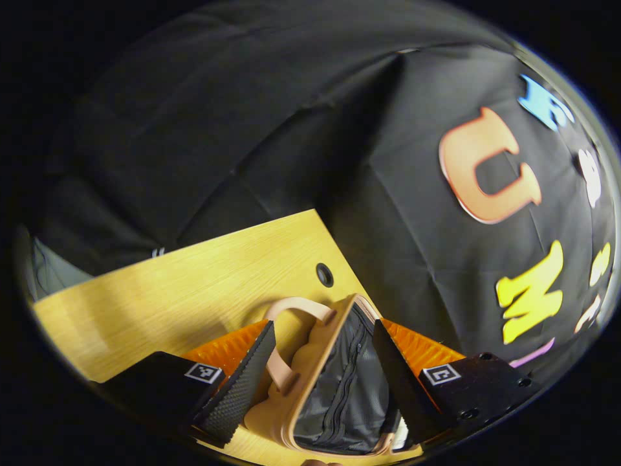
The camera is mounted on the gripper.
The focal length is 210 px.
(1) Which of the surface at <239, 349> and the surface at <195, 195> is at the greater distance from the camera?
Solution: surface at <195, 195>
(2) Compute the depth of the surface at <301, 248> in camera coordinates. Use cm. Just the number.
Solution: 34.5
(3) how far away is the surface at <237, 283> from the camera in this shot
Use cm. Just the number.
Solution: 20.1
